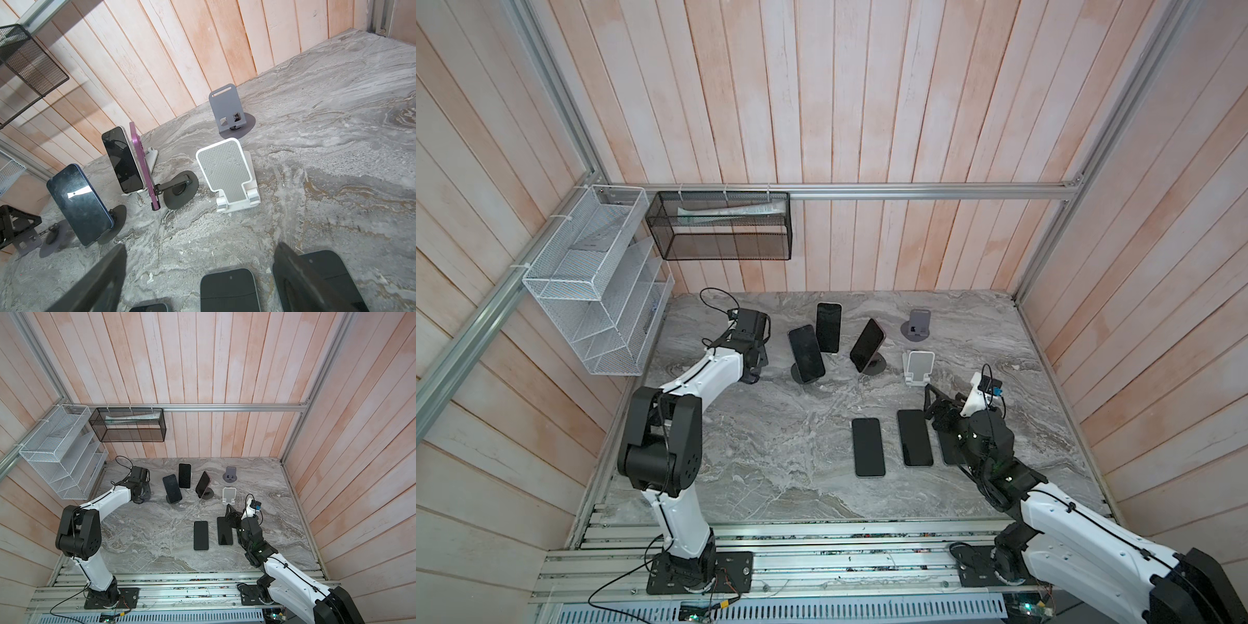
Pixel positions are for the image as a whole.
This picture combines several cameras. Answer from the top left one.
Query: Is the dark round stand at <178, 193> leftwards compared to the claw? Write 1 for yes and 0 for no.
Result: 1
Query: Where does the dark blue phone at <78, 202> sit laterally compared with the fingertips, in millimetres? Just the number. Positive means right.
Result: -236
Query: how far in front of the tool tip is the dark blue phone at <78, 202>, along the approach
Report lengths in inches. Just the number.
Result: 8.2
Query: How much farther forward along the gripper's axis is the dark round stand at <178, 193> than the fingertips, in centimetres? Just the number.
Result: 22.1
